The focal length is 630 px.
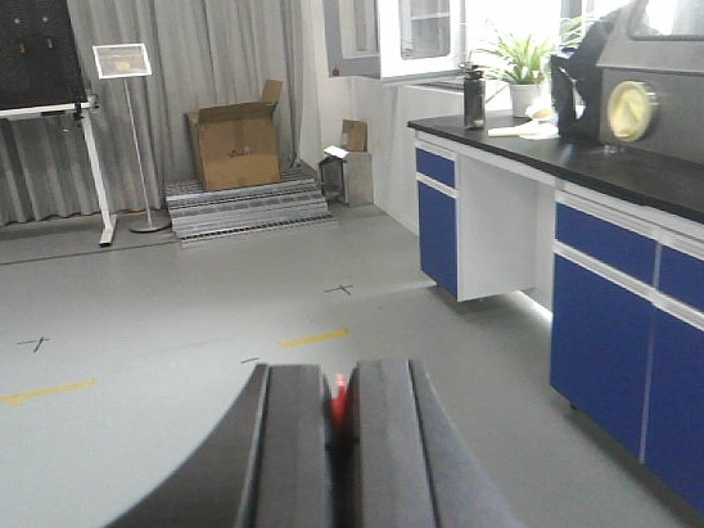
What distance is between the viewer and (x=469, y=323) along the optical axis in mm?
2463

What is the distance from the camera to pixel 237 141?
152.91 inches

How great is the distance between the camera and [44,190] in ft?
13.546

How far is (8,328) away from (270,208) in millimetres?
1619

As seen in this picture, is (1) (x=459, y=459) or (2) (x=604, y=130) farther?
(2) (x=604, y=130)

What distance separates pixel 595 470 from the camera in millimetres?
1647

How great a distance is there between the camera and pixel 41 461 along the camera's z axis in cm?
181.7

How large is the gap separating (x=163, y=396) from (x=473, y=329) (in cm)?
114.0

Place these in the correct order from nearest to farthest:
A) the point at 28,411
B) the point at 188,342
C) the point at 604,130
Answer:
the point at 604,130, the point at 28,411, the point at 188,342

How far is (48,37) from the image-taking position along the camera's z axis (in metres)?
3.303

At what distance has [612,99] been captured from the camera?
165.5 centimetres

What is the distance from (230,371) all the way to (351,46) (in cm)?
191.0

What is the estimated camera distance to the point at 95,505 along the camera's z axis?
1635 millimetres

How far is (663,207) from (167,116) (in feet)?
11.938

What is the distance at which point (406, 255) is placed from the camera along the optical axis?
3239 millimetres

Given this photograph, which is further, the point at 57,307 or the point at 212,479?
the point at 57,307

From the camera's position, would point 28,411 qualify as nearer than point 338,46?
Yes

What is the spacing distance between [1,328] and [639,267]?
2477 mm

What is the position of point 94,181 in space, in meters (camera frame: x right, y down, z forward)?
(-1.718, -0.550, 4.199)

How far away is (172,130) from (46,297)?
1730 mm

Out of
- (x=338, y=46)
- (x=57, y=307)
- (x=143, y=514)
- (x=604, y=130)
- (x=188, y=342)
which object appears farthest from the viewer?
(x=338, y=46)

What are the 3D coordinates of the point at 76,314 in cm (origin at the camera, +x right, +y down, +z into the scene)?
(-120.8, 21.9, 277.7)

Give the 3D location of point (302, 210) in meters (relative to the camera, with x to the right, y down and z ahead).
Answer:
(-0.305, -0.334, 3.895)
